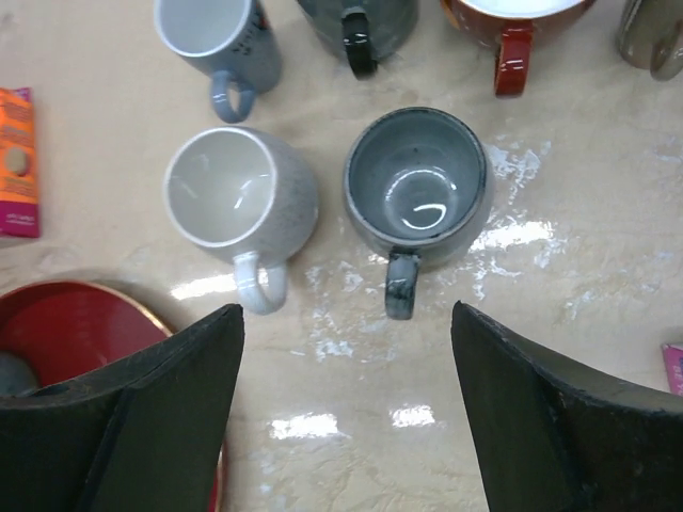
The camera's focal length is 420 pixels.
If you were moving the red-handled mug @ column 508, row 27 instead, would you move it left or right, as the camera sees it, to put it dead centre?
Left
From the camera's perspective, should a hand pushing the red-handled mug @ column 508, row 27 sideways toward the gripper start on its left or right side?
Right
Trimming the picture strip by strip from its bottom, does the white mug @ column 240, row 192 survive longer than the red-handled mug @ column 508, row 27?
No
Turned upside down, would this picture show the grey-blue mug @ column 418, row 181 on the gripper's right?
No
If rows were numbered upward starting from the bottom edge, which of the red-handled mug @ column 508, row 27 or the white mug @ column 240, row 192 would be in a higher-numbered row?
The red-handled mug
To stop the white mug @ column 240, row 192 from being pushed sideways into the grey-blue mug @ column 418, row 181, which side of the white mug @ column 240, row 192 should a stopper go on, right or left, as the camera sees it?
Right
